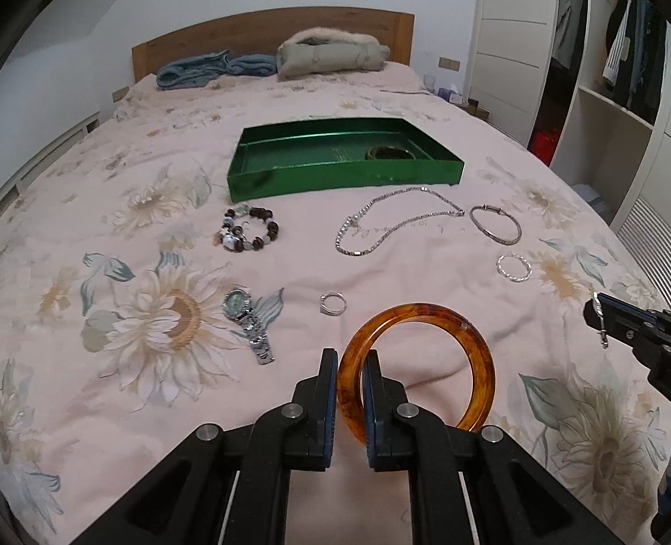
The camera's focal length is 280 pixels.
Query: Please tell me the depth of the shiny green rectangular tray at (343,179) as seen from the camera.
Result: Around 307 millimeters.
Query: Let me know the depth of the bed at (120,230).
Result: Around 263 millimeters.
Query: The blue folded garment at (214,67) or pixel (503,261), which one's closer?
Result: Pixel (503,261).
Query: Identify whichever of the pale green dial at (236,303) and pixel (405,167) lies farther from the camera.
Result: Pixel (405,167).
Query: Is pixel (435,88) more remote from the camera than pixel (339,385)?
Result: Yes.
